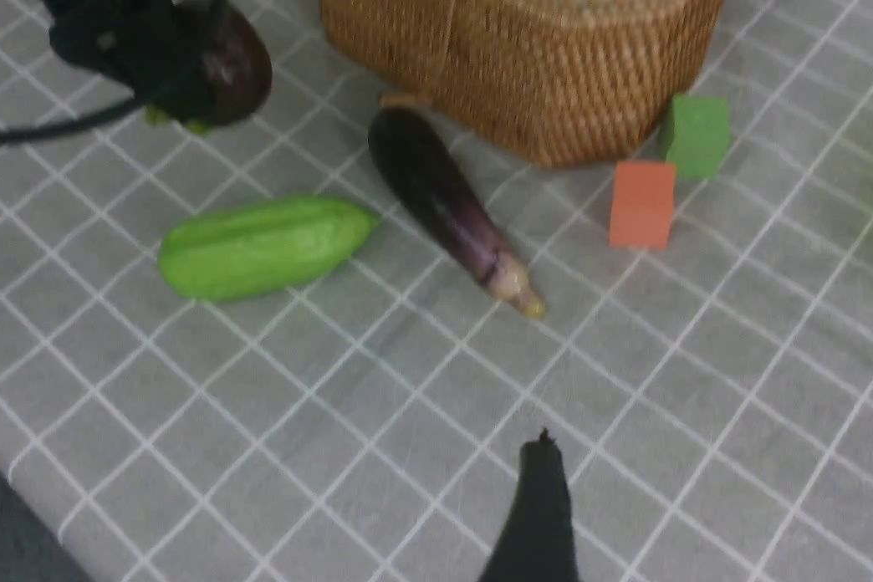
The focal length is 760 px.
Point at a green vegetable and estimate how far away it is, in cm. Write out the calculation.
Pixel: (265, 247)
Endpoints: (159, 271), (379, 221)
Span in pixels = √((379 − 159)² + (271 − 221)²) = 226 px
Physical span ≈ 13.0 cm
Distance = focal length × physical span / span in pixels = 760 × 13.0 / 226 = 43.7 cm
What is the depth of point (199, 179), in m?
0.51
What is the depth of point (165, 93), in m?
0.35
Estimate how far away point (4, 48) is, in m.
0.58
